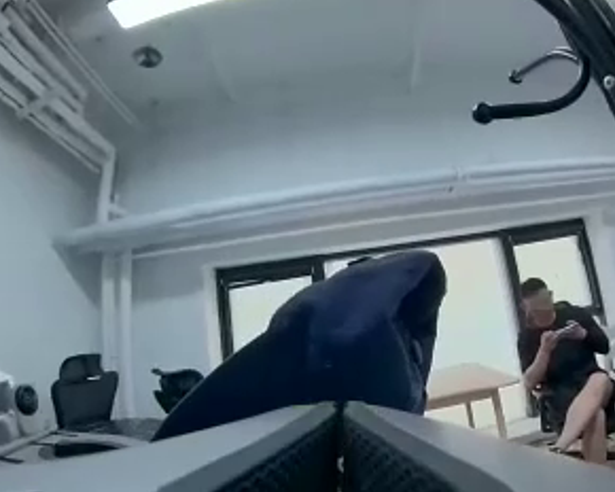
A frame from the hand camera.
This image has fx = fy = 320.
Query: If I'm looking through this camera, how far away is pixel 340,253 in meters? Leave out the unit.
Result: 2.8
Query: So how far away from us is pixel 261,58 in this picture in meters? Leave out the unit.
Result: 2.4
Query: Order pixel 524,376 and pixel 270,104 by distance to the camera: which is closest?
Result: pixel 524,376
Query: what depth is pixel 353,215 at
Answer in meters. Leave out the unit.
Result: 2.5
